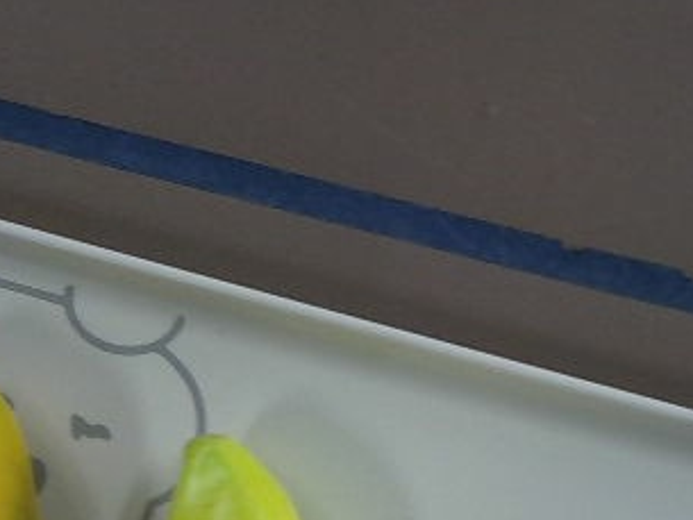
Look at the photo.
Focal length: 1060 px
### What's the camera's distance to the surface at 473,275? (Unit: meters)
0.264 m.

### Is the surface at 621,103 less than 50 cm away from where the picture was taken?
Yes.

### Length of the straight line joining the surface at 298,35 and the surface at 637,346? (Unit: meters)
0.117 m.

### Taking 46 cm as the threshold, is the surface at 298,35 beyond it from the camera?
No.

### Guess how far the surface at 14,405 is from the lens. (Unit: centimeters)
27.0 cm.

